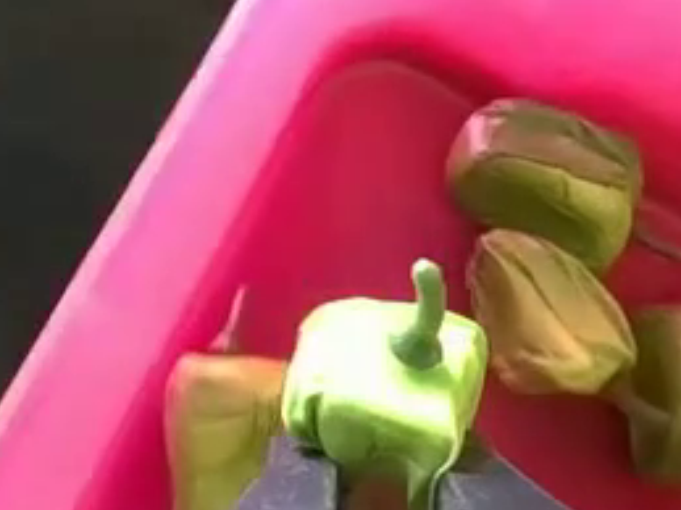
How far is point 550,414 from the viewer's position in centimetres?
17.6

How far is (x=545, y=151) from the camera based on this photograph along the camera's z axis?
0.169m

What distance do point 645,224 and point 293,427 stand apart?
0.115m

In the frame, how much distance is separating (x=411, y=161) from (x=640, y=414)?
0.069 meters

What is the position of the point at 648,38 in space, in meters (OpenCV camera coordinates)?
(0.054, -0.038, 0.156)

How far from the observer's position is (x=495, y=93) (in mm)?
183

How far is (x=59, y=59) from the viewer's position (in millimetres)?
183

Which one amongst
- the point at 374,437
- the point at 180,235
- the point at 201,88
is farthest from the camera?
the point at 180,235

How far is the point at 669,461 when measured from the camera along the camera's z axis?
16.7 centimetres

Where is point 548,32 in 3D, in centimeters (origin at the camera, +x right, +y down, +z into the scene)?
(3.9, -4.1, 16.5)

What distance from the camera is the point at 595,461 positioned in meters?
0.175

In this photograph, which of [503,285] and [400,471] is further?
[503,285]

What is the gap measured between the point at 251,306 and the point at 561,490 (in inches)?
2.90

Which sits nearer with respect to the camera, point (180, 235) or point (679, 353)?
point (180, 235)

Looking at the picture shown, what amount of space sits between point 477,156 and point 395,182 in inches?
0.79

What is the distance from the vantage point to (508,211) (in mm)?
173

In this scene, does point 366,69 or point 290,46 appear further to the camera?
point 366,69

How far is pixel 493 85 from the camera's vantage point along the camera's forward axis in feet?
0.594

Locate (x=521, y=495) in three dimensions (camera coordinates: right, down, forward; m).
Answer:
(0.018, 0.024, 0.083)

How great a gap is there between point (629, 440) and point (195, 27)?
5.00 inches

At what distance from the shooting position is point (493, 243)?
6.74 inches

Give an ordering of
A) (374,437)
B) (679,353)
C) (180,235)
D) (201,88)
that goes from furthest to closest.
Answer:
(679,353) → (180,235) → (201,88) → (374,437)
